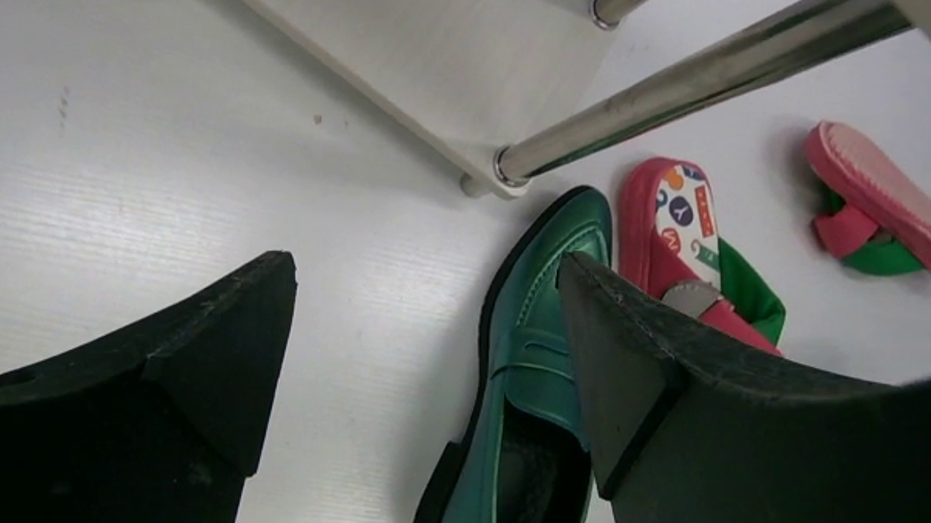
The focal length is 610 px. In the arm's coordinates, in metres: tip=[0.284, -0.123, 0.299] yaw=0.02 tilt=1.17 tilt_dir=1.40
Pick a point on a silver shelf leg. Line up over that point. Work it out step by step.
Silver shelf leg: at (845, 17)
Spot straight below the gripper: (276, 316)
Gap right in the picture ≈ 0.137 m
Gap up in the picture ≈ 0.082 m
Picture right, in the arm's axes = (cos(yaw), sin(yaw)) = (cos(0.02), sin(0.02)) = (1.000, 0.020)
Picture up, in the arm's axes = (-sin(yaw), cos(yaw)) = (-0.020, 1.000)
Move = gap right · picture right + gap up · picture up = 0.137 · (1.000, 0.020) + 0.082 · (-0.020, 1.000) = (0.135, 0.085) m
Target = tip + move = (0.284, -0.123) + (0.135, 0.085) = (0.419, -0.038) m
Length of the move = √(0.135² + 0.085²) = 0.160 m
Lined up before moving (within 0.02 m)? 0.160 ≥ 0.02, so no
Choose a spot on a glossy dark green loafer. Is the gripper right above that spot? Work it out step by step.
Glossy dark green loafer: at (515, 429)
Spot straight below the gripper: (276, 316)
Gap right in the picture ≈ 0.143 m
Gap up in the picture ≈ -0.072 m
Picture right, in the arm's axes = (cos(yaw), sin(yaw)) = (cos(0.02), sin(0.02)) = (1.000, 0.020)
Picture up, in the arm's axes = (-sin(yaw), cos(yaw)) = (-0.020, 1.000)
Move = gap right · picture right + gap up · picture up = 0.143 · (1.000, 0.020) + (-0.072) · (-0.020, 1.000) = (0.144, -0.069) m
Target = tip + move = (0.284, -0.123) + (0.144, -0.069) = (0.428, -0.192) m
Length of the move = √(0.144² + (-0.069)²) = 0.160 m
Lined up (within 0.02 m)? 0.160 ≥ 0.02, so no
